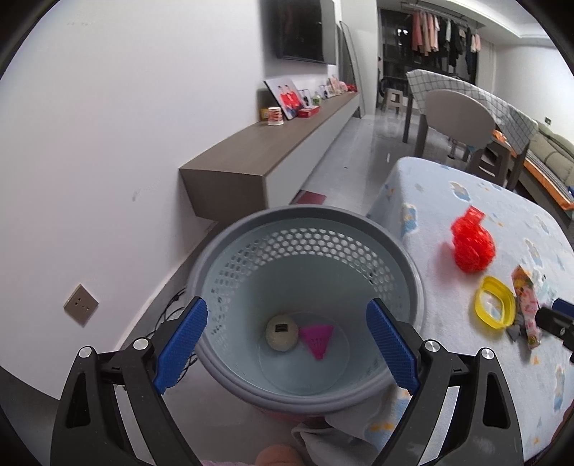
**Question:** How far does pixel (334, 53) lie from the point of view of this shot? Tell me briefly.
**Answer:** Pixel (334, 53) is at a depth of 1.652 m.

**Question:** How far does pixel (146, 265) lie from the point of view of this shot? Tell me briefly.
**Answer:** Pixel (146, 265) is at a depth of 0.592 m.

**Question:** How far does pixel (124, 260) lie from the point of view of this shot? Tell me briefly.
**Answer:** Pixel (124, 260) is at a depth of 0.509 m.

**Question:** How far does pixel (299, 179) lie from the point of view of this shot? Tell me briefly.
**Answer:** Pixel (299, 179) is at a depth of 0.827 m.

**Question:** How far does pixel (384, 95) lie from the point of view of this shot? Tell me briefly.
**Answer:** Pixel (384, 95) is at a depth of 3.005 m.

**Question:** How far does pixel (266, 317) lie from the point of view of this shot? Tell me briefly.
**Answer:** Pixel (266, 317) is at a depth of 0.419 m.

